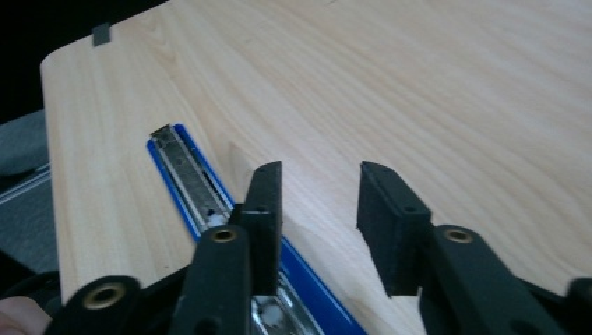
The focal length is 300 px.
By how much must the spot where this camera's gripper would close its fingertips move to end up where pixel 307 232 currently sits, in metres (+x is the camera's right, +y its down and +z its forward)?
(-0.002, 0.030, 0.057)

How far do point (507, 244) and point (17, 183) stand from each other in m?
1.516

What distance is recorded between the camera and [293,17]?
0.310m

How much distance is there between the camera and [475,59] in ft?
0.753

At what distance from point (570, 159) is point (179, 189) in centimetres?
21.6

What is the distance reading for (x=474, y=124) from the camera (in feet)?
0.637

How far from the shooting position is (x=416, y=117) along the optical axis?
0.674 feet

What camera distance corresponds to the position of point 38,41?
0.997 metres

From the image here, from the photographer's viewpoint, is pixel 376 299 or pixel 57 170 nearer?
pixel 376 299

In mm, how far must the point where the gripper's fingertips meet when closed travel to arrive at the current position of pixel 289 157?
93

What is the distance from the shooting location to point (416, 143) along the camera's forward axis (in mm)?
193

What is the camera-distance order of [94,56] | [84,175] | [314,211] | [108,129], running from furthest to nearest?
[94,56] → [108,129] → [84,175] → [314,211]

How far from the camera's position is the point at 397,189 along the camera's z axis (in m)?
0.082

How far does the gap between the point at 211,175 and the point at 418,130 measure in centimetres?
13.4

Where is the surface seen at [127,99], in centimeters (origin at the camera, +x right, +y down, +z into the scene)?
(-15.2, -6.1, 27.4)

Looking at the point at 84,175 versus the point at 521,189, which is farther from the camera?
the point at 84,175

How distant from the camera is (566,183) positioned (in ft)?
0.529

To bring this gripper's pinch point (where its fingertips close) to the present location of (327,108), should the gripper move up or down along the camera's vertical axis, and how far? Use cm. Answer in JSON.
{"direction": "up", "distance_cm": 5.0}

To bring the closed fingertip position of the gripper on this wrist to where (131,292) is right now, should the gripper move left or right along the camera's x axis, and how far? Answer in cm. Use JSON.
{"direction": "left", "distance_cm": 4.1}

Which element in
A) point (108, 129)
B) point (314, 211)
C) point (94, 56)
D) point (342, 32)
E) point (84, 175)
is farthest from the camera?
point (94, 56)

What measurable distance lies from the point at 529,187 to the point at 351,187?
9.6 cm

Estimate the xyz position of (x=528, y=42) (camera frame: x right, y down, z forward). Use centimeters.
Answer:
(17.9, -9.6, 23.0)

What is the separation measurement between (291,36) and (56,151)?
0.744 feet

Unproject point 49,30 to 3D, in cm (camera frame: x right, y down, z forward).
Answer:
(-78.6, -43.9, 96.4)

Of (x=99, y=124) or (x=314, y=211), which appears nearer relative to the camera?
(x=314, y=211)

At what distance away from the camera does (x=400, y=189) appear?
8.2 cm

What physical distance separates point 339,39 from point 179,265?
226mm
